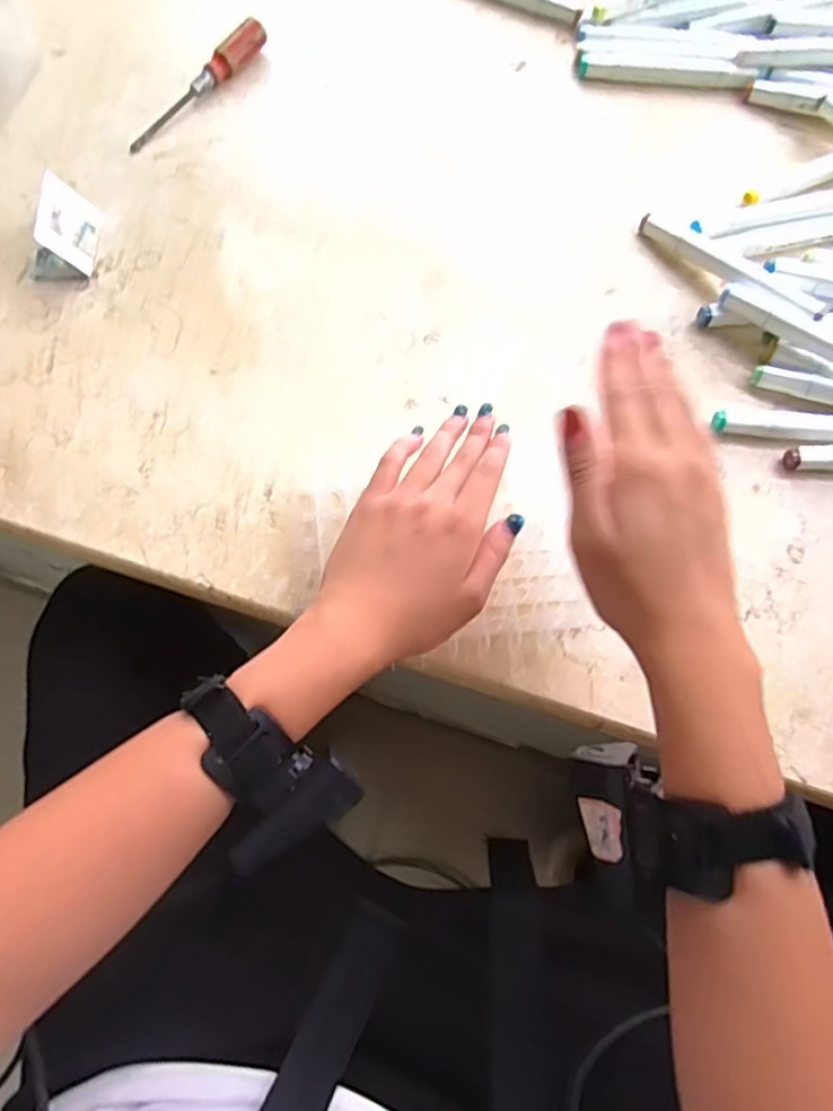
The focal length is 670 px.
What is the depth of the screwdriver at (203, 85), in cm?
54.7
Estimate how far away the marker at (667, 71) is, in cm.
56.9
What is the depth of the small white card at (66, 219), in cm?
49.0
